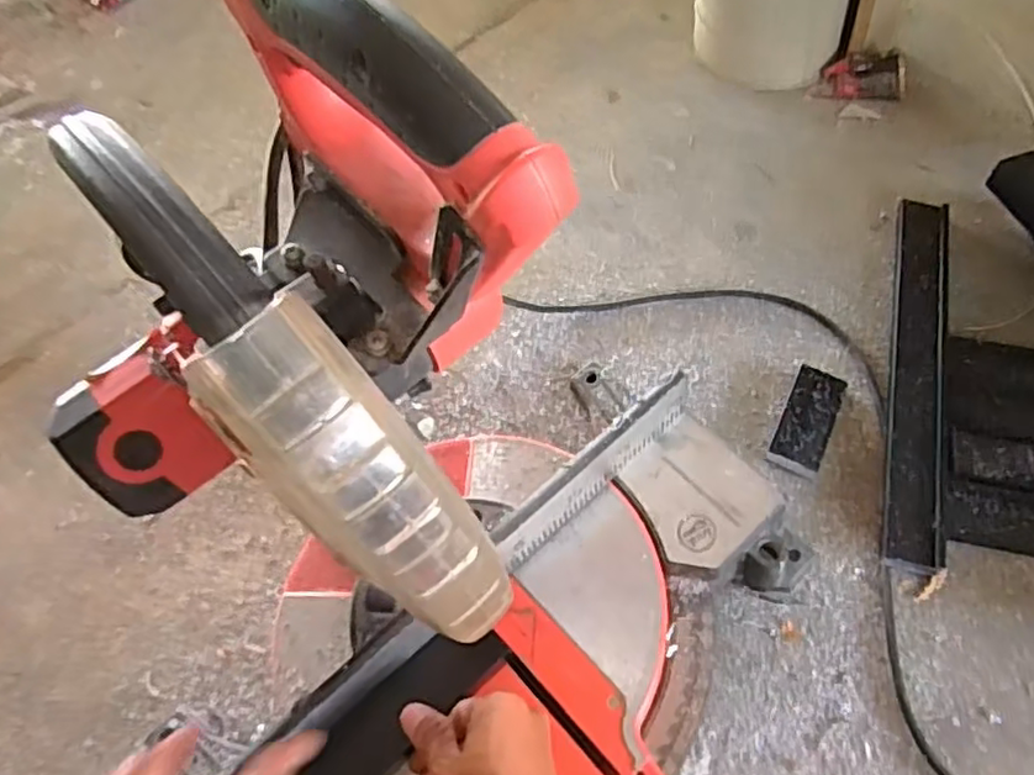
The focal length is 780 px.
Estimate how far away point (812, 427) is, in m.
0.666
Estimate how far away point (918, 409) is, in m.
0.678
